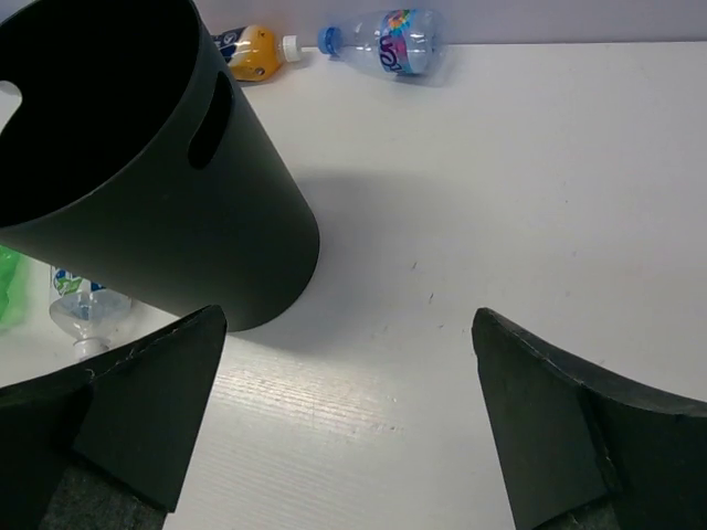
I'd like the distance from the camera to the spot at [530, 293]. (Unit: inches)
15.5
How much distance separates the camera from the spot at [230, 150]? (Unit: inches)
10.8
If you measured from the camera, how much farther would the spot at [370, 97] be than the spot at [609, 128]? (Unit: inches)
3.4
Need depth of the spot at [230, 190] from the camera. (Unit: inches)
11.2
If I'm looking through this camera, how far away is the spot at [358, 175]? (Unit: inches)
19.1
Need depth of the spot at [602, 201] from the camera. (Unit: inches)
16.2
